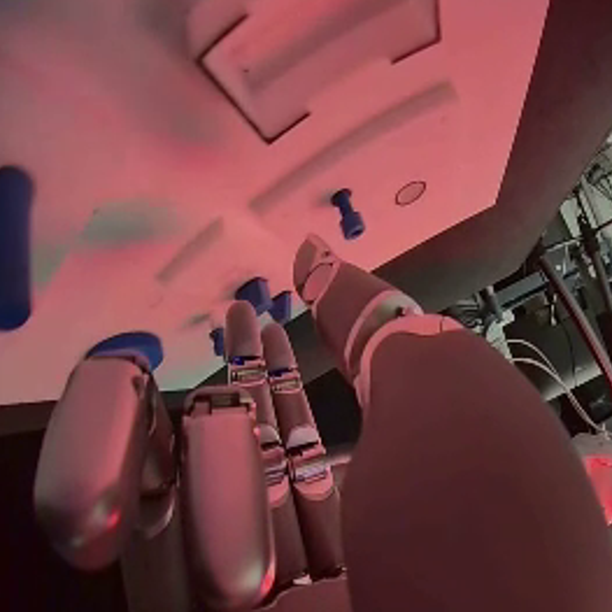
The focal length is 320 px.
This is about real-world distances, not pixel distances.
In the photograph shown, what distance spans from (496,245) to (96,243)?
42.5cm

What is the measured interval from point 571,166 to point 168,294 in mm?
361

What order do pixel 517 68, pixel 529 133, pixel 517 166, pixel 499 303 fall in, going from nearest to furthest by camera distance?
1. pixel 517 68
2. pixel 529 133
3. pixel 517 166
4. pixel 499 303

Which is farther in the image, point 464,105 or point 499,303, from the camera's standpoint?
point 499,303

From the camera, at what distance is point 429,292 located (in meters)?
0.44

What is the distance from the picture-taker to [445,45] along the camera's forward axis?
0.11m

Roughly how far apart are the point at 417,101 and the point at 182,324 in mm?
196

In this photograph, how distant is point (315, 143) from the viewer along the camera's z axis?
0.464 feet

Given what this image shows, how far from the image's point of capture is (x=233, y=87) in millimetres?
87

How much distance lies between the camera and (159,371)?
28.7 centimetres

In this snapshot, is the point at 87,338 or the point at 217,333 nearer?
the point at 87,338

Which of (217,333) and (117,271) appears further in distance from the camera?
(217,333)

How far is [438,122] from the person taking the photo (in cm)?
15.0

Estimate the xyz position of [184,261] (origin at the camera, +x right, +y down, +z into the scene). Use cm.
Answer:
(-6.9, -2.2, 17.7)

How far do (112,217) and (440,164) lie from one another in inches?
7.11

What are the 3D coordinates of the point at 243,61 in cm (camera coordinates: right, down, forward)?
(-1.9, -5.6, 8.2)

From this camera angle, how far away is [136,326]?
0.21 meters

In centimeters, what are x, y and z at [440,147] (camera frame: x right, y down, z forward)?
(7.5, -7.8, 16.9)

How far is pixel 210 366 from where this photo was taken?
0.34m

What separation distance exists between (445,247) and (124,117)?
12.02 inches

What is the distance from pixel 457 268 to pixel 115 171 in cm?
40.0

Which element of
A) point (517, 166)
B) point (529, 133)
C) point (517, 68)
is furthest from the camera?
point (517, 166)

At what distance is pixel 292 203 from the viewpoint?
170 millimetres
